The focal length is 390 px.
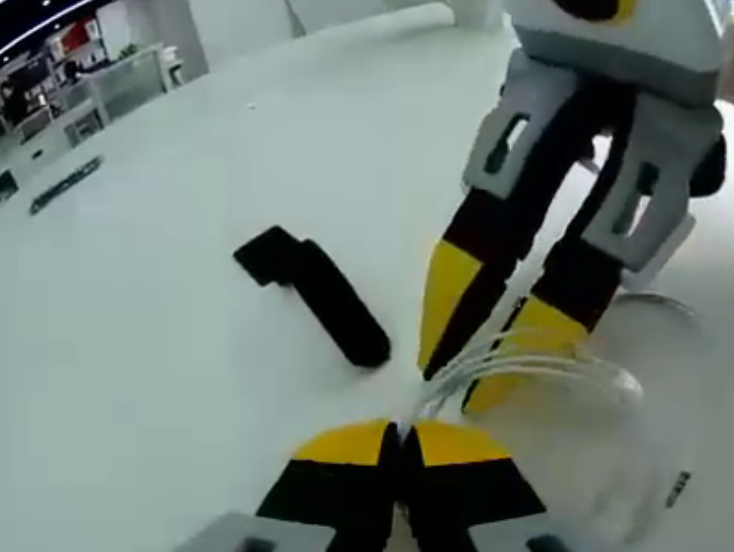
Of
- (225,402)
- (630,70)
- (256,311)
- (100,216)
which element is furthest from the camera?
(100,216)

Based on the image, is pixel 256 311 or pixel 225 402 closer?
pixel 225 402

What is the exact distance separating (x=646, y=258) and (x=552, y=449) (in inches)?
2.73

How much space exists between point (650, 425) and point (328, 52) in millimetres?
756

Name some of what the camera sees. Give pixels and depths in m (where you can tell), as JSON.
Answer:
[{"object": "white wired earphones", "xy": [560, 374]}, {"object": "black Velcro strap", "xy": [313, 295], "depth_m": 0.157}, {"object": "white desktop", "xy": [118, 385], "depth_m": 0.164}]

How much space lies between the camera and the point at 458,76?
1.318 ft

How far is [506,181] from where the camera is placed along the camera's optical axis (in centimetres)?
12.5

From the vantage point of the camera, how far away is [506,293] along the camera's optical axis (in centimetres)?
16.5

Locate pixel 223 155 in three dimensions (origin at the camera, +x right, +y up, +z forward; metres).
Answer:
(-0.147, 0.119, 0.361)

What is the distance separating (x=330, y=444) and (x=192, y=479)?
2.91 inches

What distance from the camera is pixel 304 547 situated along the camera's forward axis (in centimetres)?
5.6

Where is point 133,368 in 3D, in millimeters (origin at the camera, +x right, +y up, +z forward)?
(-121, -50, 172)

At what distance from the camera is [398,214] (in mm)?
224

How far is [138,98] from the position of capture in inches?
66.23

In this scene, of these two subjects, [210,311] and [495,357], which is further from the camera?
[210,311]

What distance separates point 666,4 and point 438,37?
660 mm

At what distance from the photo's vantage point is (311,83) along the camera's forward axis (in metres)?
0.493

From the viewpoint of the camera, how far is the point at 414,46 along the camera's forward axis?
568mm
